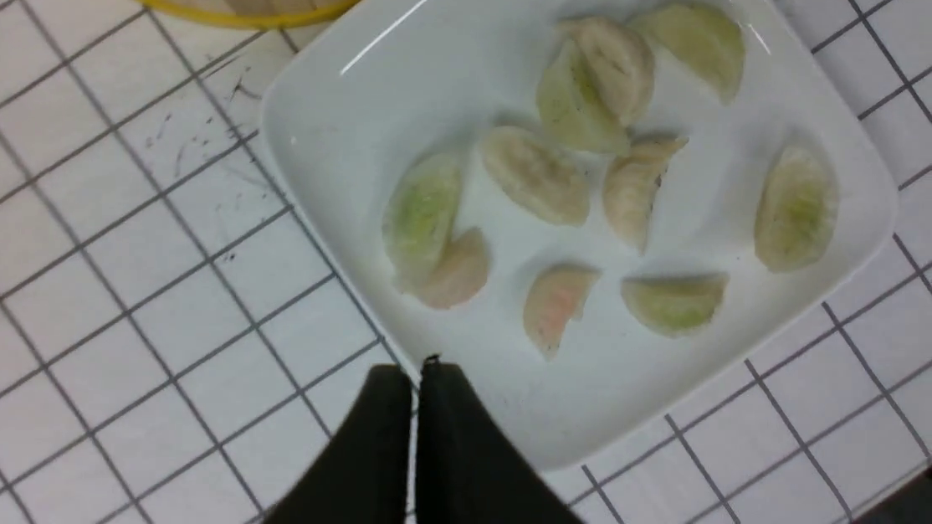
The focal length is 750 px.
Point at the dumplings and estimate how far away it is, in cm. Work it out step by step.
Location: (535, 176)
Edges: (481, 139), (588, 211)
Span in pixels = sqrt((588 - 481)^2 + (211 - 139)^2) = 129 px
Real span: about 5.8 cm
Distance from the camera = focal length * real span / span in pixels = 750 * 5.8 / 129 = 33.7 cm
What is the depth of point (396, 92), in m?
0.362
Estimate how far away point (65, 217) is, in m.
0.363
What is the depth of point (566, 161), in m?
0.356
